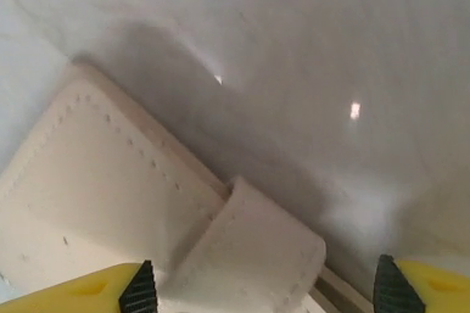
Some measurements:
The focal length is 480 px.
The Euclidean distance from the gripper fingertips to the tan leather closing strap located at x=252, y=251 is 7 millimetres.
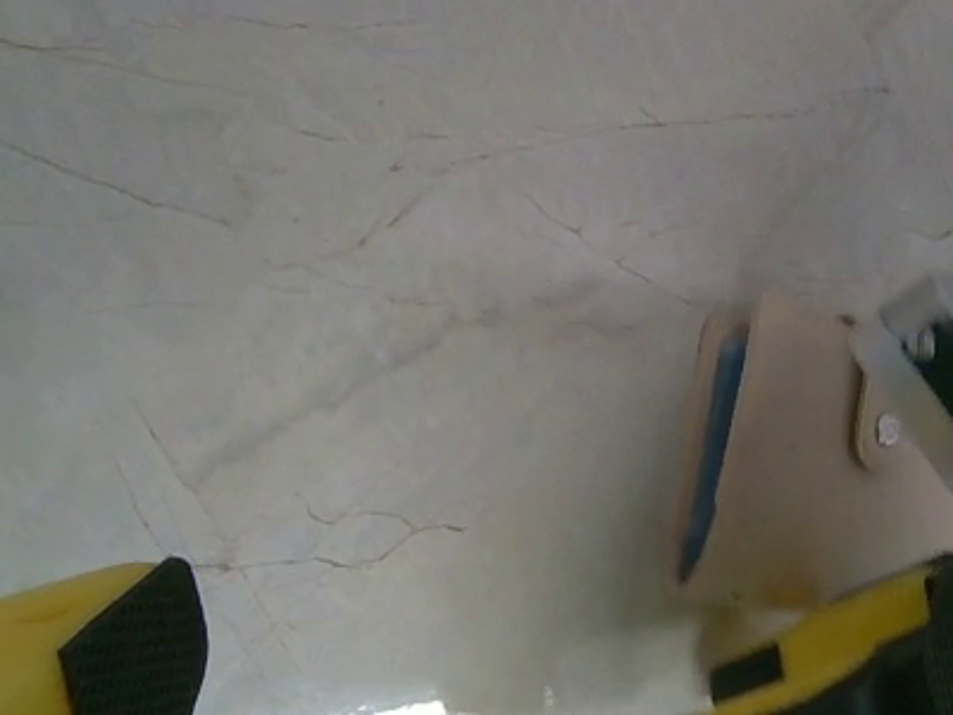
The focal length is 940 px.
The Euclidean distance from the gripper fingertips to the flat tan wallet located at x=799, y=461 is 182 millimetres.
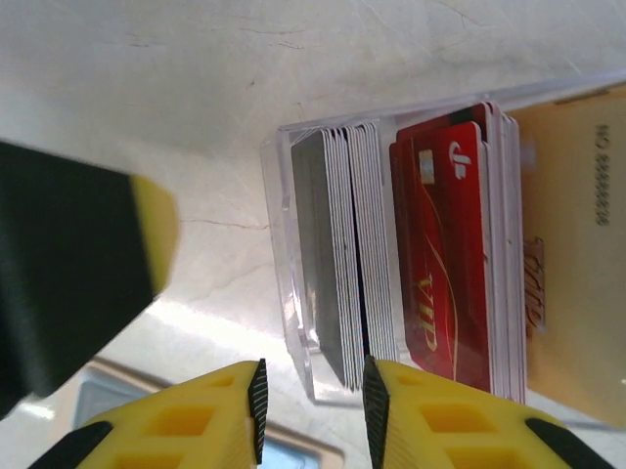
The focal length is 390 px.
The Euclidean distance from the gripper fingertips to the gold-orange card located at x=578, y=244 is 80 millimetres.
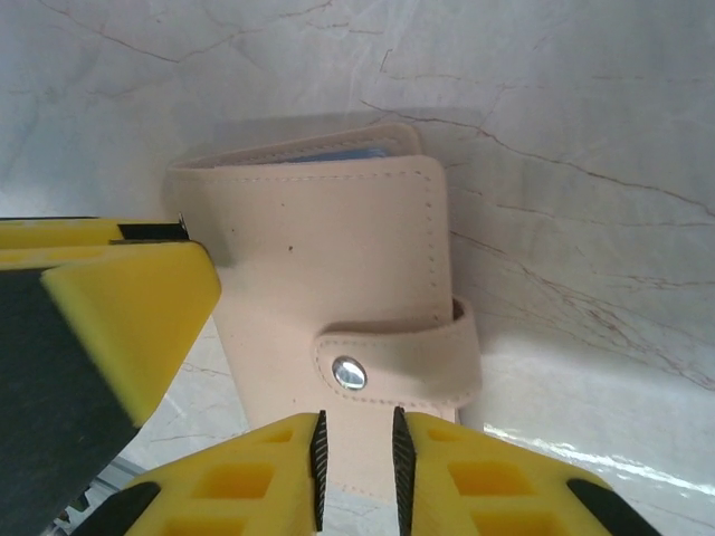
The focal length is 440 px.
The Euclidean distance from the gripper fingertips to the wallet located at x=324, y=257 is 41 millimetres.
